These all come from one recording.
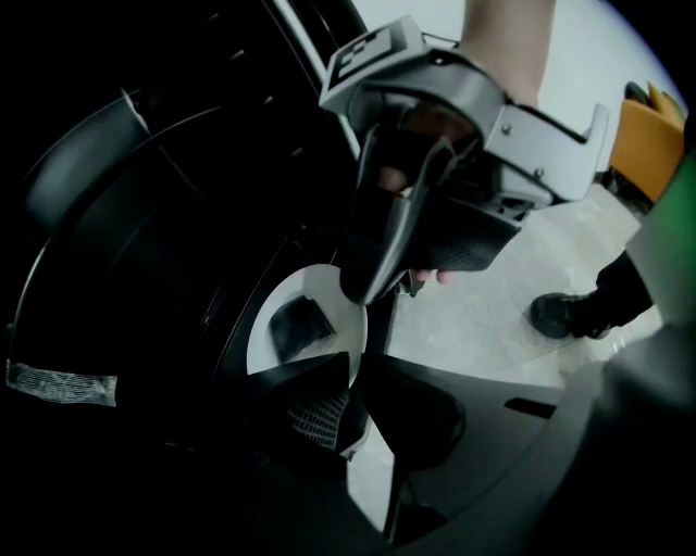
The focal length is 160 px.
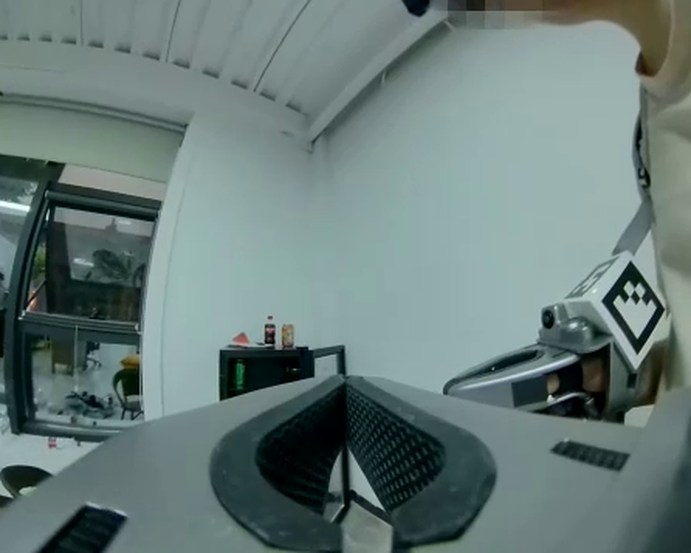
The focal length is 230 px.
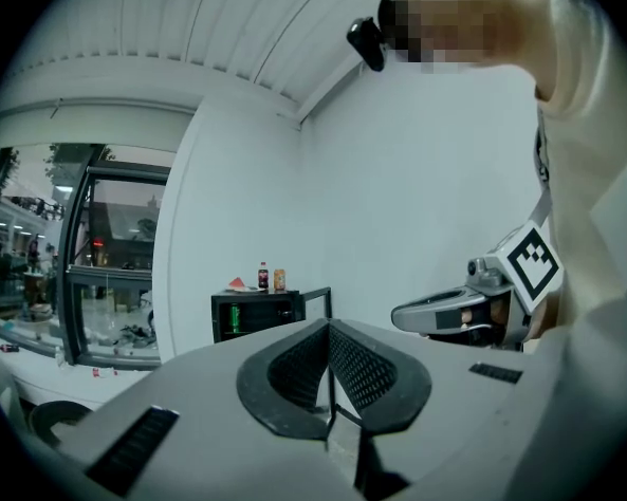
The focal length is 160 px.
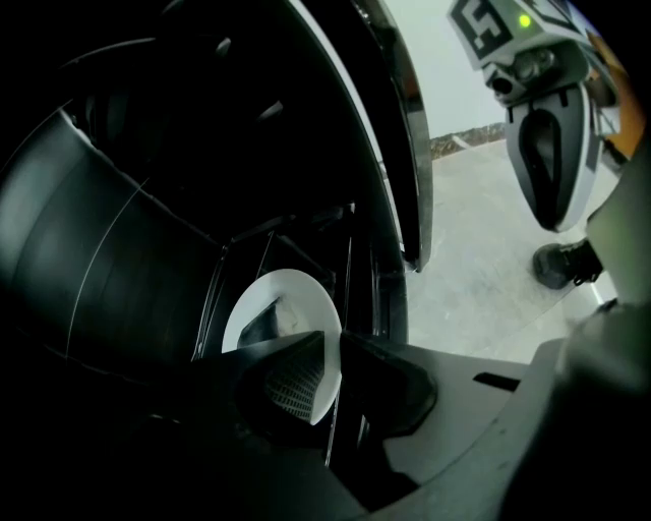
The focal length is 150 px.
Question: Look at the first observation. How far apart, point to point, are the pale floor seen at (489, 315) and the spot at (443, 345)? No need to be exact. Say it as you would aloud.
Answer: thirteen centimetres

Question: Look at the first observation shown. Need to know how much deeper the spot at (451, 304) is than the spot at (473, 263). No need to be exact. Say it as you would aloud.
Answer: twenty-five centimetres

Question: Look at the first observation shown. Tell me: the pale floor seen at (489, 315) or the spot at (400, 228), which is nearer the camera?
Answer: the spot at (400, 228)

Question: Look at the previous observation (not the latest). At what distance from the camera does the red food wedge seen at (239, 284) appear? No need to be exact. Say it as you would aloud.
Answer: eighty-five centimetres

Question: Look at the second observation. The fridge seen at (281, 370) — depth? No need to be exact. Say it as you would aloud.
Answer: one hundred twelve centimetres

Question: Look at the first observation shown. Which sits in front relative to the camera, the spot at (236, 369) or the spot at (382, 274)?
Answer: the spot at (382, 274)

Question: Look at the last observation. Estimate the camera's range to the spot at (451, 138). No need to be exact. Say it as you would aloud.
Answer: thirty-eight centimetres

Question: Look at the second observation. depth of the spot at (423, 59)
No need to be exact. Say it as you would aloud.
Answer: one hundred twelve centimetres

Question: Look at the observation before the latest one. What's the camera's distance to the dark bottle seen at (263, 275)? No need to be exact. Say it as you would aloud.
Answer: ninety-one centimetres

